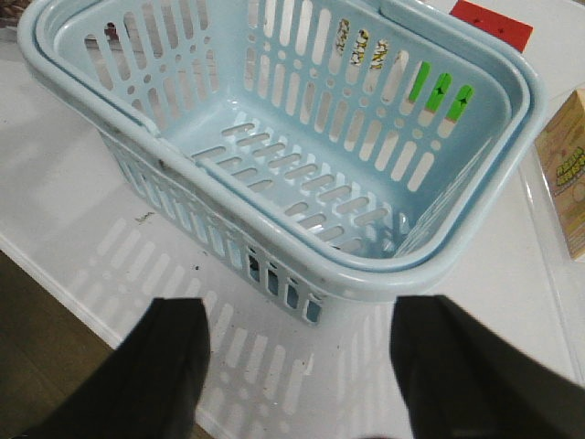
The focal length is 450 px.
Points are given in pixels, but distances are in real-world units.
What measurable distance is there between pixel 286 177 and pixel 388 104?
128 mm

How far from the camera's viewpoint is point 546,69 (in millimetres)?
607

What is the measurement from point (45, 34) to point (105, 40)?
0.058 m

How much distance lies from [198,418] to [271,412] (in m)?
0.055

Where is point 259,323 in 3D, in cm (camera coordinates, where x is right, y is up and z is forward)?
(-2.6, -9.8, 38.8)

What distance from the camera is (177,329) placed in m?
0.098

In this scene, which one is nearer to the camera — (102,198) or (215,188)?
(215,188)

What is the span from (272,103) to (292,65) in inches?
2.47

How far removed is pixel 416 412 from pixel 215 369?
0.982 feet

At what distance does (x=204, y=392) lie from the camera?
0.355m

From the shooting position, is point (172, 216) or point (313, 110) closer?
point (172, 216)

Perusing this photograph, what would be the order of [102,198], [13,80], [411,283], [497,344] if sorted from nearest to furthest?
[497,344] → [411,283] → [102,198] → [13,80]

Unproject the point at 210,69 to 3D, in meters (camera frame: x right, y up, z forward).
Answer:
(-0.084, 0.148, 0.482)

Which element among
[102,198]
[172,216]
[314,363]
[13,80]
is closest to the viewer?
[314,363]

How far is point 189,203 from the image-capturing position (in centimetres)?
33.5

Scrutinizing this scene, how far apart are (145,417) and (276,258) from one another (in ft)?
0.546

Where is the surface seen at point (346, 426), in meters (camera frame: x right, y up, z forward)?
(0.044, -0.169, 0.352)

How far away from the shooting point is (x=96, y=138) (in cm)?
47.7

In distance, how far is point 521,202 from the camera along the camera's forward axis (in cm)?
48.3

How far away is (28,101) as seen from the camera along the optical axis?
0.496 meters

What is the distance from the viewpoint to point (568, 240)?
1.481ft

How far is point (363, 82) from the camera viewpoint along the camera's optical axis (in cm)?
39.5

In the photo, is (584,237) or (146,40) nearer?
(146,40)
